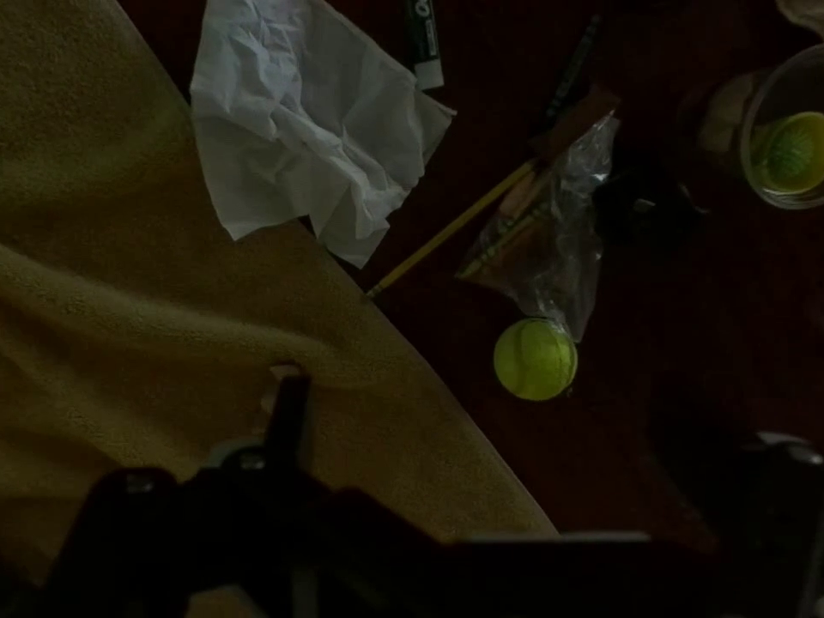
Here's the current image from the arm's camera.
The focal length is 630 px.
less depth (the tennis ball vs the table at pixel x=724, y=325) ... The tennis ball.
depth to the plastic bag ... 0.431 m.
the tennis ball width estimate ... 0.062 m.
